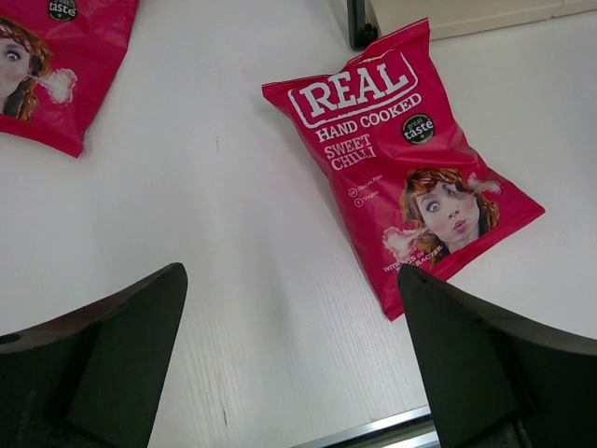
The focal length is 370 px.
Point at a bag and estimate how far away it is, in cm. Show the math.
Position in the image: (422, 201)
Opposite edges: (352, 59), (466, 264)
Apparent size = √((466 − 352)² + (264 − 59)²) = 235 px
Real size ≈ 23.6 cm
Depth = focal length × real size / apparent size = 370 × 23.6 / 235 = 37.2 cm
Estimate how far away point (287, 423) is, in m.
0.34
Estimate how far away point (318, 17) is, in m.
0.44
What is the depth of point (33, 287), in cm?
35.7
